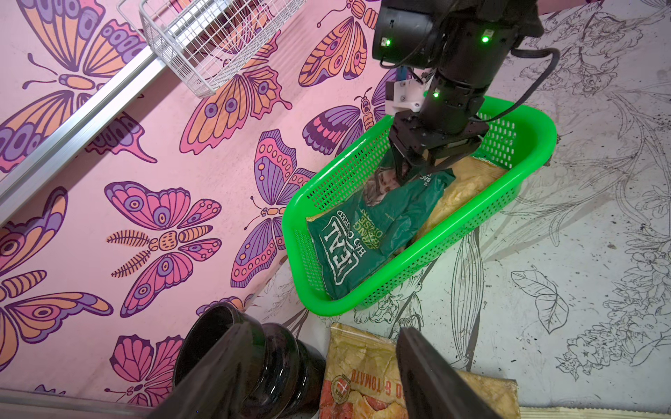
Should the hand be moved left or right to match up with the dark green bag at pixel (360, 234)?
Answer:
right
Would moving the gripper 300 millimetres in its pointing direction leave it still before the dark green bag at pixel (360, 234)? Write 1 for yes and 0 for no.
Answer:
0
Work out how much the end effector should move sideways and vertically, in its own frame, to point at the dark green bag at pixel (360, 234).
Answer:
53 millimetres right, then 114 millimetres down
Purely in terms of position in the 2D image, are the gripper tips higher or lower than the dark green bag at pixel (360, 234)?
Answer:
lower
